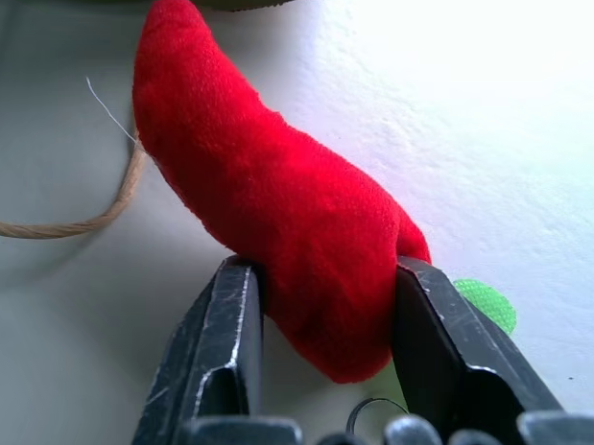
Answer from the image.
Figure out whether point (x=515, y=178) or point (x=378, y=222) is nearer the camera.
point (x=378, y=222)
What depth does the camera see point (x=318, y=107) at? (in millimetres) No need to be exact. Digits only.
133
If you measured straight from point (x=582, y=161) to point (x=318, y=107) with a ruler, what would you get? (in millimetres) No need to be exact. Digits only.
89
